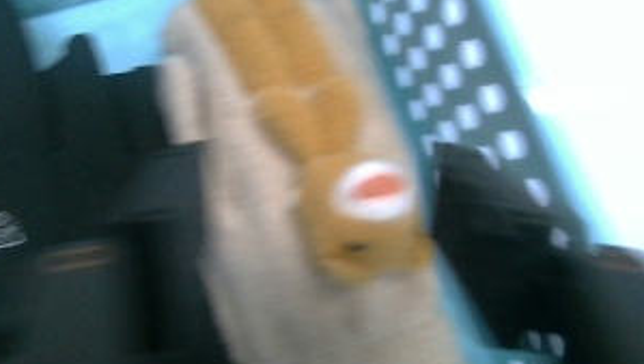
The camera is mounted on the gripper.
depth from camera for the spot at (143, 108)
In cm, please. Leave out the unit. 17.1
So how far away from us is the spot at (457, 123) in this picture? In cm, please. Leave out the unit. 16.5
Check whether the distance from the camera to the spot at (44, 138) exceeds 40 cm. no
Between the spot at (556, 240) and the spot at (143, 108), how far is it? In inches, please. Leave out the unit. 5.7
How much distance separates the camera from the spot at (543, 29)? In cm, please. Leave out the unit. 22.9
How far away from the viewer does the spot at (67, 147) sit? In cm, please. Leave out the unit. 16.1
